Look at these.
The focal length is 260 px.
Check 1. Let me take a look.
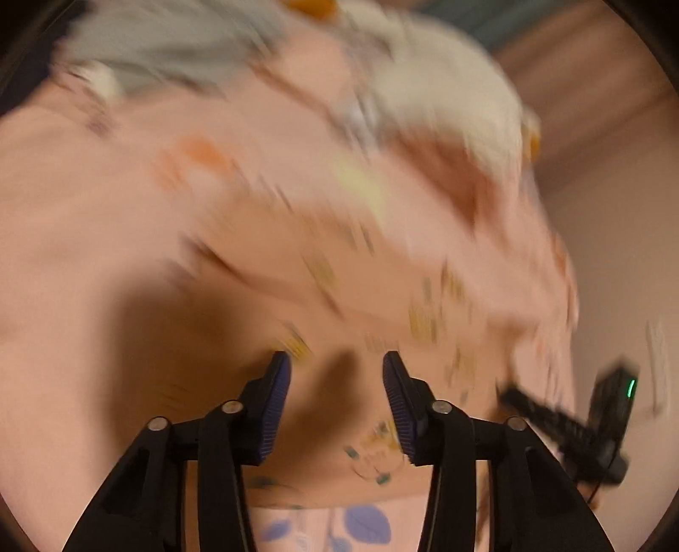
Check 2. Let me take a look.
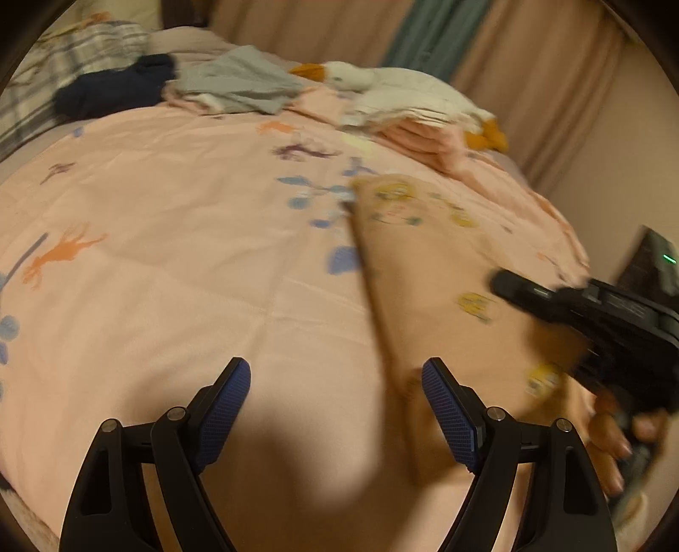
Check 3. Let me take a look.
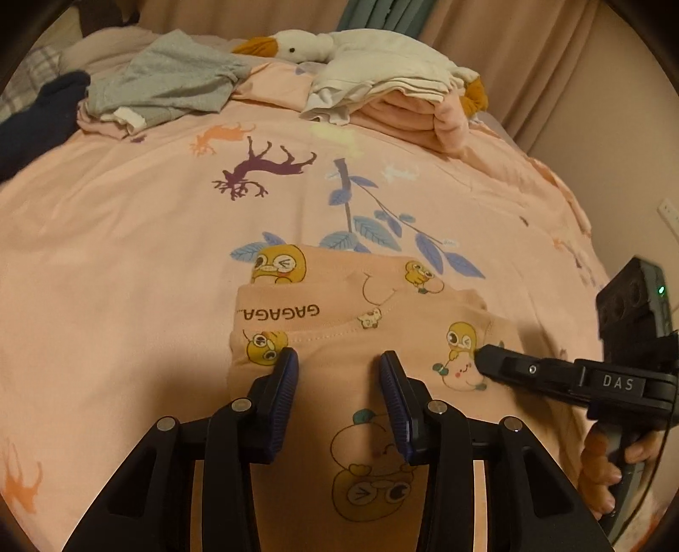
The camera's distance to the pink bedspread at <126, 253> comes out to 120 mm.
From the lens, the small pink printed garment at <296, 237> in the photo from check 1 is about 191 mm away.
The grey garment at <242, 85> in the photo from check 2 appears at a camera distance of 383 mm.
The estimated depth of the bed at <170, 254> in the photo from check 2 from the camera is 149 mm.
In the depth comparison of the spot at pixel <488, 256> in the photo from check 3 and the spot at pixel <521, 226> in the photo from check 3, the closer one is the spot at pixel <488, 256> in the photo from check 3.
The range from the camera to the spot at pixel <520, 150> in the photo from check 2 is 1061 mm.
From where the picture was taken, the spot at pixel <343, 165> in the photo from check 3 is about 254 mm away.
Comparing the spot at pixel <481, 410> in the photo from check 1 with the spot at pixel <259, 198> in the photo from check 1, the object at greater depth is the spot at pixel <481, 410> in the photo from check 1.
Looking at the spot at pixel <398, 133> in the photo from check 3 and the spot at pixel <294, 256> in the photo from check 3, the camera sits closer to the spot at pixel <294, 256> in the photo from check 3.
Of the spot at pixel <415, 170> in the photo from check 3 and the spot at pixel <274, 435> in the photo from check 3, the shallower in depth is the spot at pixel <274, 435> in the photo from check 3.
